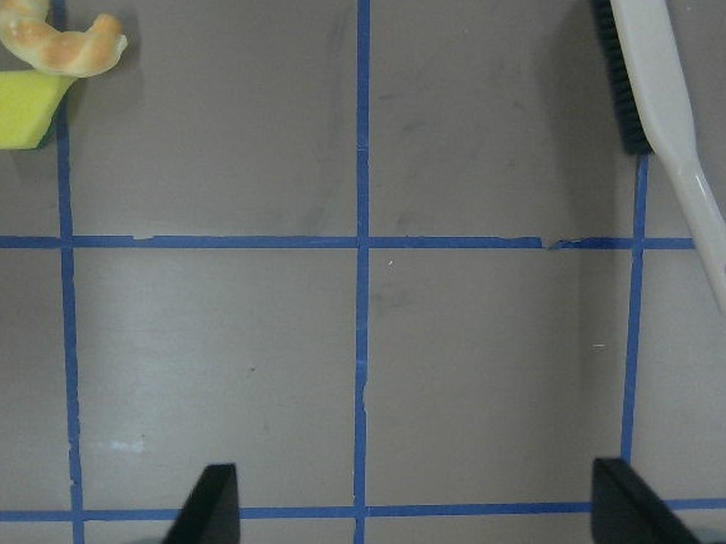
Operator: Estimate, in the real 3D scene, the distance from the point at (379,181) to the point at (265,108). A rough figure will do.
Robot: Around 0.11 m.
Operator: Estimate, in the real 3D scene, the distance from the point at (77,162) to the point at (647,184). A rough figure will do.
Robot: Around 0.47 m.
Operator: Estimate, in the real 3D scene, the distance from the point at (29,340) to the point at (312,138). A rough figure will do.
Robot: Around 0.29 m.
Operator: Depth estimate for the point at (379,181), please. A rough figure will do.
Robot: I'd say 0.48 m.
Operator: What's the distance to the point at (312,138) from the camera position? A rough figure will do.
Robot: Approximately 0.48 m.
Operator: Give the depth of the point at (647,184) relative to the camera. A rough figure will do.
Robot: Roughly 0.49 m.
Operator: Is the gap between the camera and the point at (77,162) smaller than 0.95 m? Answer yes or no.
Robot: Yes
